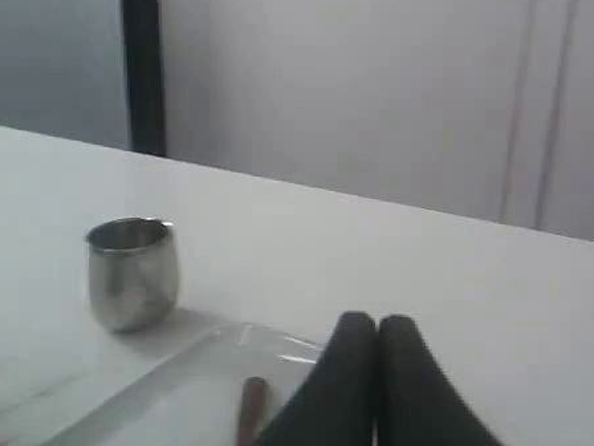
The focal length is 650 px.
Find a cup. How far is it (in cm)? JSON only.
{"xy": [133, 262], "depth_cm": 50.9}
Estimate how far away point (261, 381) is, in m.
0.470
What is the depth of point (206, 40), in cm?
133.3
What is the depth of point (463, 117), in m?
1.126
